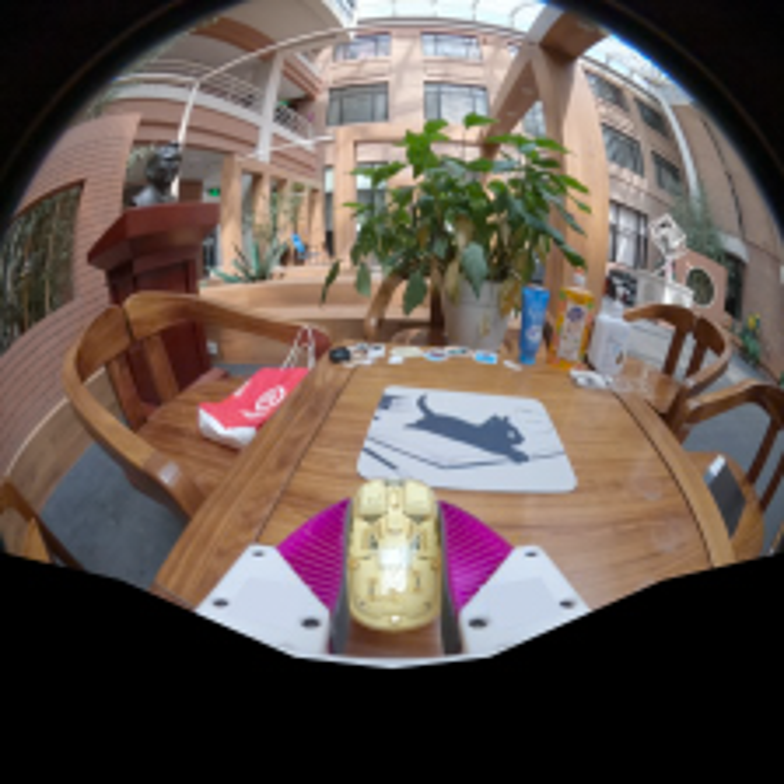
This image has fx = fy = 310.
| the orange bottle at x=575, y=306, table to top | 16.4 cm |
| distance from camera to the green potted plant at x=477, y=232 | 98.7 cm |
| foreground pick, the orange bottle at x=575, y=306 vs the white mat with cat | The white mat with cat |
